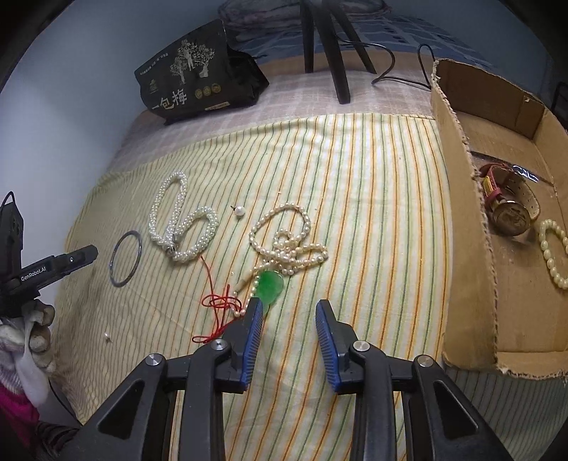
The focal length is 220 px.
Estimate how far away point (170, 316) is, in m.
0.161
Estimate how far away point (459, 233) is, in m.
0.099
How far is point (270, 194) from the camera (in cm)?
17.8
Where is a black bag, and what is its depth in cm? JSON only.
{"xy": [196, 74], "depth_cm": 22.6}
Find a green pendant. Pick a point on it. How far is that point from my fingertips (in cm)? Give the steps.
Where the fingertips would meet: pixel (287, 306), depth ≈ 12.9 cm
Green pendant: pixel (271, 282), depth ≈ 14.5 cm
Forward = object depth − fingertip depth = 14.5 − 12.9 = 1.6 cm
Right of the fingertips ≈ -1.1 cm
Down from the fingertips ≈ -1.2 cm
Straight-line distance = √(forward² + right² + down²) = √(1.6² + (-1.1)² + (-1.2)²) = 2.3 cm
